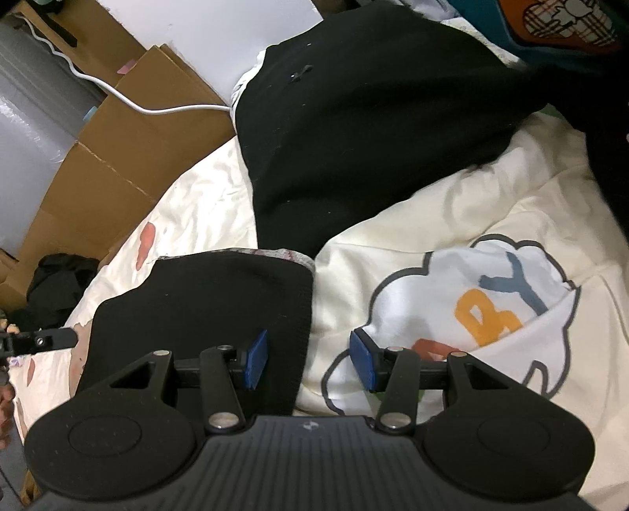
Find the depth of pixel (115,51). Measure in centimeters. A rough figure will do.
45
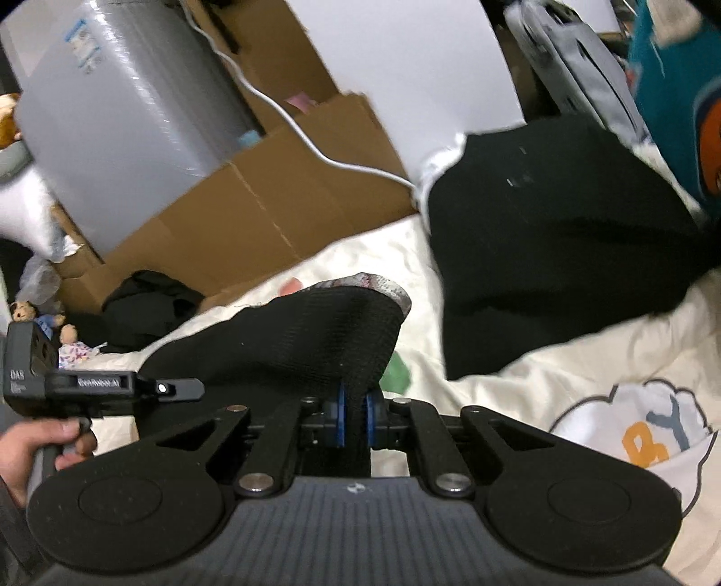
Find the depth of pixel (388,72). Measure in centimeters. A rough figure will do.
36
